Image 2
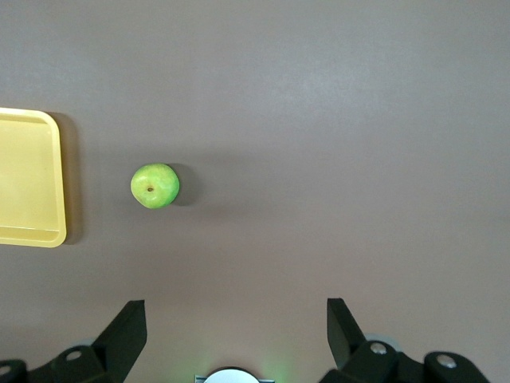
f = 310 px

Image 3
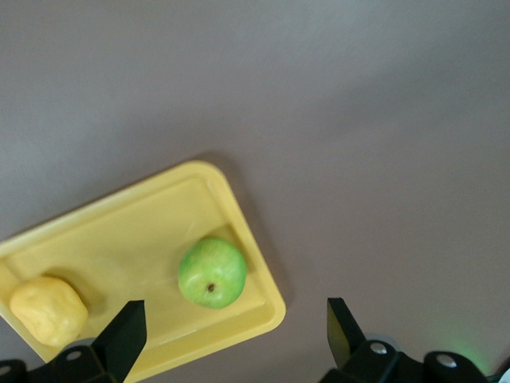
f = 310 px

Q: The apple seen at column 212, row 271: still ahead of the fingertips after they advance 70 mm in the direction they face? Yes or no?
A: Yes
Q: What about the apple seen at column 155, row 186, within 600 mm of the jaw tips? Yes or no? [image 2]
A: Yes
